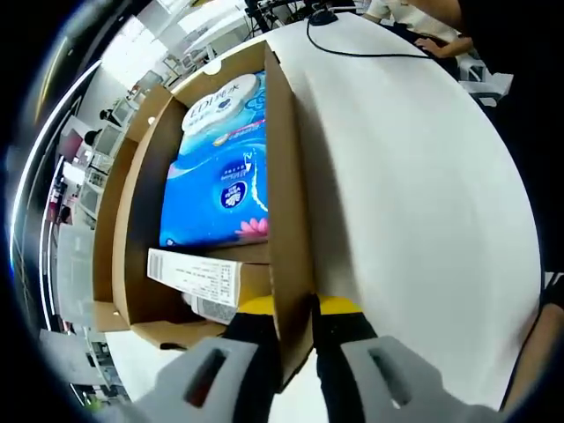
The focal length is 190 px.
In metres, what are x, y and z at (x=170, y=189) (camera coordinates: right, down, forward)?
(-0.126, -0.024, 0.159)

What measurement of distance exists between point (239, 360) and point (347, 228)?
0.13 metres

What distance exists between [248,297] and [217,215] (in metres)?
0.06

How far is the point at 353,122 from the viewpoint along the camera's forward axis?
178mm

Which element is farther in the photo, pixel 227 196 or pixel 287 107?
pixel 287 107

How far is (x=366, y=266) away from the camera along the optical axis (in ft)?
0.45

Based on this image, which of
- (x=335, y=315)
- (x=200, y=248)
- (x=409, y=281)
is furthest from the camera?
(x=200, y=248)

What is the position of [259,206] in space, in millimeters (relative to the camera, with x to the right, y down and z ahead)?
(-21, -4, 117)

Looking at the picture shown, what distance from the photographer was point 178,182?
0.510 feet

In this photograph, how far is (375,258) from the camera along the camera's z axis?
5.37 inches

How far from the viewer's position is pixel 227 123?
16.2 cm

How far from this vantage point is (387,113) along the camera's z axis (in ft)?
0.55

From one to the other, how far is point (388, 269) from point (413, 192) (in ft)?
0.23

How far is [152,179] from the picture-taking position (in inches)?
6.20

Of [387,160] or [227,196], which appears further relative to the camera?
[387,160]

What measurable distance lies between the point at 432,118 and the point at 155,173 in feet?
1.05

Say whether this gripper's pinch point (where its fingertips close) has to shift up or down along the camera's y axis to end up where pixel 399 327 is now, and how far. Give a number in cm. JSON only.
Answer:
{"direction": "down", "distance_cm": 4.3}

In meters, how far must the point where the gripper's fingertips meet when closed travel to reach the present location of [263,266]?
0.02

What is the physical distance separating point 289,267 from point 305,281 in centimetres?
3.1

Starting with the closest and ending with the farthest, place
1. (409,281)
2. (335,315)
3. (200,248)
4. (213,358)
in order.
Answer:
(213,358)
(335,315)
(409,281)
(200,248)

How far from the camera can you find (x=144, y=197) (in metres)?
0.15

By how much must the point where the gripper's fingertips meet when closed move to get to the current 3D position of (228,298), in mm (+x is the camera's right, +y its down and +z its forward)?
(-36, 0, -27)

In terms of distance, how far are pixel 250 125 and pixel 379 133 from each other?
0.420ft

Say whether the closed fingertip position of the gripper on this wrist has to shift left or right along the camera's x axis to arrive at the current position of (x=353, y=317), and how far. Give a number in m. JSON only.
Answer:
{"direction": "right", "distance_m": 0.031}

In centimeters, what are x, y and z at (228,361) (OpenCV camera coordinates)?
(-2.2, 5.1, 4.5)

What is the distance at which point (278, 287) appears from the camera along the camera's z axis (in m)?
0.08
